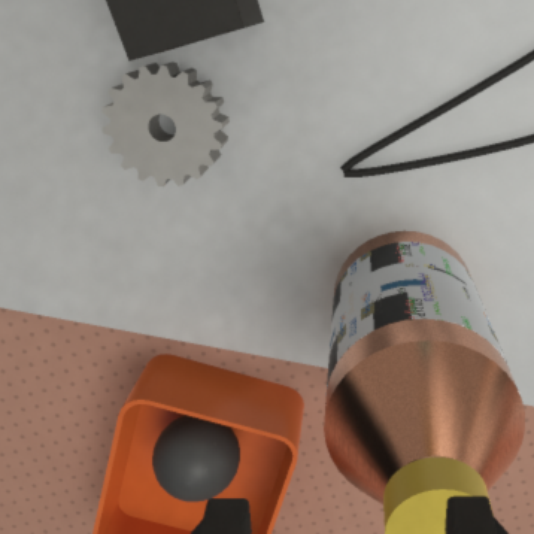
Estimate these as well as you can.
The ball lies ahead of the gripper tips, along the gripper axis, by 16 cm.
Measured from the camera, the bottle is 20 cm away.
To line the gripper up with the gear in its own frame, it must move 2 cm up.
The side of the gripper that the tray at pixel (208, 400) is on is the left.
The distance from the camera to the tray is 31 cm.
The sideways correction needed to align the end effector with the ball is 7 cm to the left.
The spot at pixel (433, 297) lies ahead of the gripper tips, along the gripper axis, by 13 cm.
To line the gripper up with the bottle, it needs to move 2 cm to the right.
